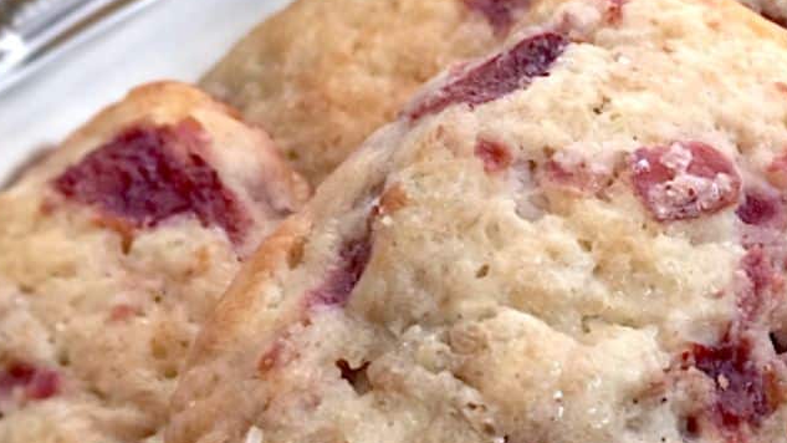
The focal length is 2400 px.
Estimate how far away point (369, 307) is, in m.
0.19
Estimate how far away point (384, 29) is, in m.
0.24
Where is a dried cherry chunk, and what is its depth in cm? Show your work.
Pixel: (154, 179)
Edges: (61, 171), (244, 207)
Span in pixels = sqrt((244 - 61)^2 + (207 - 171)^2) = 187 px
Physical span: about 1.8 cm
Depth = focal length * physical span / span in pixels = 2400 * 1.8 / 187 = 23.1 cm
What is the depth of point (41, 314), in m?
0.22
